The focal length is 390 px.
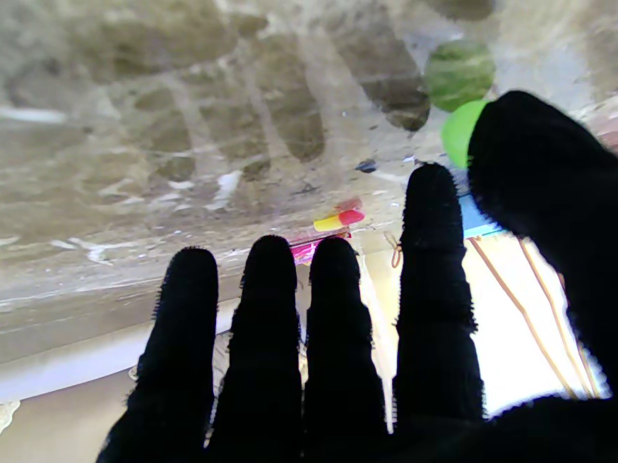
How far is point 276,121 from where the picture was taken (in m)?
0.087

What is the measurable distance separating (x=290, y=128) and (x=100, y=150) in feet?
0.135

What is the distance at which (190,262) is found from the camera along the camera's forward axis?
118 mm

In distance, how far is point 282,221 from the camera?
0.635ft

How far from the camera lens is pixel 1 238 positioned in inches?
4.84

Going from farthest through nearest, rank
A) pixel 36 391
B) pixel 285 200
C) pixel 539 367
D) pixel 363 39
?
1. pixel 539 367
2. pixel 36 391
3. pixel 285 200
4. pixel 363 39

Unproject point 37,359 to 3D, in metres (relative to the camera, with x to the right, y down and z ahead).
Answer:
(-0.359, 0.169, 0.521)

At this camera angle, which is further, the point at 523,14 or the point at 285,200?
the point at 285,200

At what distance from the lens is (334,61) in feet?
0.228

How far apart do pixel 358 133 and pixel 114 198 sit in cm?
7.1

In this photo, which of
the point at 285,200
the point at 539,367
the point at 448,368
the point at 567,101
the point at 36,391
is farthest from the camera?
the point at 539,367

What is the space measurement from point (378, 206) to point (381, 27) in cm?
15.5

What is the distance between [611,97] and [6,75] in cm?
16.0

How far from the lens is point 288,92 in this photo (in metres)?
0.076

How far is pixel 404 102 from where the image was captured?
92 millimetres

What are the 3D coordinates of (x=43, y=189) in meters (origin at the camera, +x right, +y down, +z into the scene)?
(-0.064, -0.010, 0.095)

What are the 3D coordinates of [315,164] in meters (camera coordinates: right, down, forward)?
(0.002, -0.021, 0.121)

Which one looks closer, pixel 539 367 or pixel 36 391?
pixel 36 391

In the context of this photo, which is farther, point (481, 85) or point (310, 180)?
point (310, 180)

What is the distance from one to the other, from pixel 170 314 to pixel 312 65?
76 millimetres

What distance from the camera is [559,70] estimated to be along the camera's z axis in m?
0.094

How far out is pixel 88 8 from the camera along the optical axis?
0.155 ft

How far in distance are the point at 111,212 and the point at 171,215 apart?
0.074 ft
